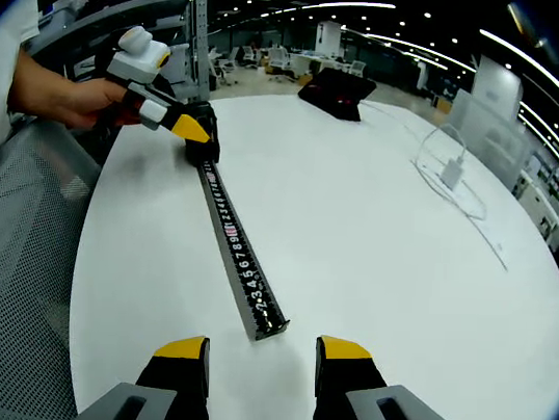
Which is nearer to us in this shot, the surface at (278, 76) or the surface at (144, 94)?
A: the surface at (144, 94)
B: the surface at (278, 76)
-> A: the surface at (144, 94)
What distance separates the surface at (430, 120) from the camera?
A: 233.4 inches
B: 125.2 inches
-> B: 125.2 inches
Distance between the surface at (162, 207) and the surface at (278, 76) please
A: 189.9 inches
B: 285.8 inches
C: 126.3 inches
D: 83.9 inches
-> A: 189.9 inches
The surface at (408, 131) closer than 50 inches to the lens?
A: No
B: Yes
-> B: Yes
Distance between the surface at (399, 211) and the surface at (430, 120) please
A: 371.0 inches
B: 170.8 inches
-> B: 170.8 inches
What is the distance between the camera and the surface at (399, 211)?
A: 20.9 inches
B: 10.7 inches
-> B: 10.7 inches
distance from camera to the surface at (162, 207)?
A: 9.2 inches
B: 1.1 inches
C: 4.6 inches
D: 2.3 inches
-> A: 9.2 inches
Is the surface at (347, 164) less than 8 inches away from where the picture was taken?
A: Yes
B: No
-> B: No
